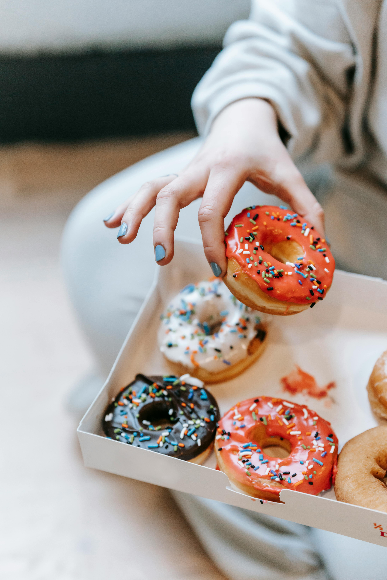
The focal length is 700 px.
Prompt: Longest side of the chocolate glazed donut at 164,417 — how long, in inches? Roughly is fine.
Response: 3

Prompt: Guess how far the chocolate glazed donut at 164,417 is from the lens. (Unit: inches) Roughly is fine.
Response: 22

